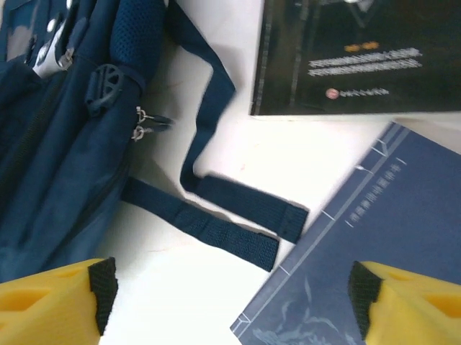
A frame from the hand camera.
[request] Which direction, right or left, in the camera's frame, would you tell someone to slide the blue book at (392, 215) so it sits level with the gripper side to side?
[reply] Left.
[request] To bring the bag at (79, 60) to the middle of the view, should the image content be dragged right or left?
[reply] Right.
